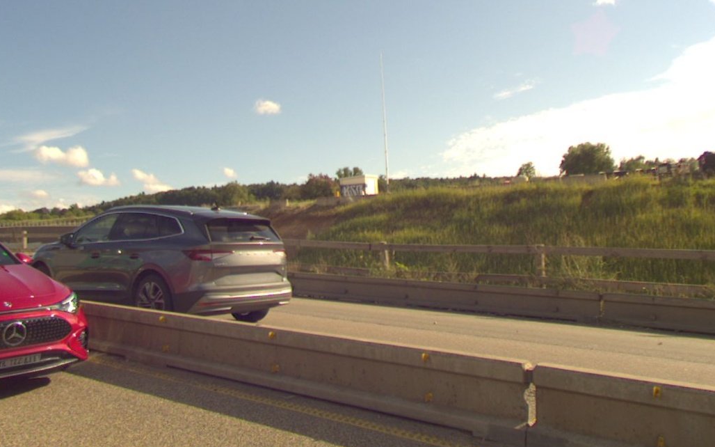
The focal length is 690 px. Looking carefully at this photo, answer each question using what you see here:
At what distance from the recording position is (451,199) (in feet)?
193

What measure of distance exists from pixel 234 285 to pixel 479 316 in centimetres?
555

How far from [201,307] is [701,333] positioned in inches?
288

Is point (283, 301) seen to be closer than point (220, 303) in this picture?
Yes

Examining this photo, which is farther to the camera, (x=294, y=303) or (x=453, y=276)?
(x=453, y=276)

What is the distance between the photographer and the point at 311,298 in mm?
7234

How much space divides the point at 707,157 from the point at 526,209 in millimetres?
12201

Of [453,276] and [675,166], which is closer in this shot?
[453,276]

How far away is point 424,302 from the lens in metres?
13.4

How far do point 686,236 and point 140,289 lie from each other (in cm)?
3858

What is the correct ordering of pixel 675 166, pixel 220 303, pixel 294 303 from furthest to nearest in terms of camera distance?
pixel 675 166, pixel 220 303, pixel 294 303

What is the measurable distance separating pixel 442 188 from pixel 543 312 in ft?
160

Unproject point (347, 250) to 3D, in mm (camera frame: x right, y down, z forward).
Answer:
(-120, 287, 7737)

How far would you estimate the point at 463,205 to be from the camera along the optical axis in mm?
56345

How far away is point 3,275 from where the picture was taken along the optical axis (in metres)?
6.78

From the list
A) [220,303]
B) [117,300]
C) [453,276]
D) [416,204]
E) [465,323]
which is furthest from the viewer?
[416,204]

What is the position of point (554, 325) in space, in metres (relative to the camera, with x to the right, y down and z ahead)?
(3.03, 1.53, 10.95)

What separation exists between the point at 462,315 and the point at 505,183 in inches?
1979

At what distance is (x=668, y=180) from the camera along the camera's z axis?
46874 mm

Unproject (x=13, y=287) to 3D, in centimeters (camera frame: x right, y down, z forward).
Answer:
(-338, 62, 665)

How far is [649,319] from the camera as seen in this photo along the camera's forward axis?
11.0m

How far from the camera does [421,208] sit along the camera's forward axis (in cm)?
5956

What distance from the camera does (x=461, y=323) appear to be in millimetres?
10852
